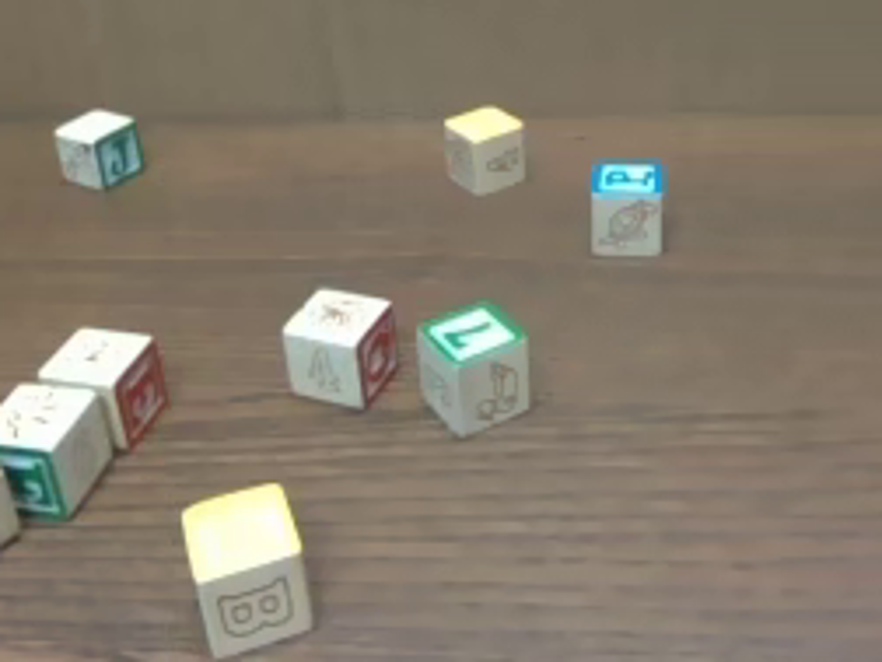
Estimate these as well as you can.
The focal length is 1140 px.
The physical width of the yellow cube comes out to 2.9 centimetres.
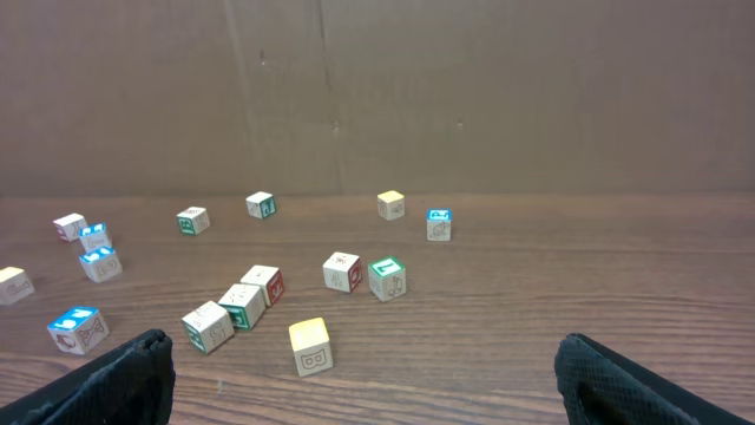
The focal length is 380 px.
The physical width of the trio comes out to 4.2 centimetres.
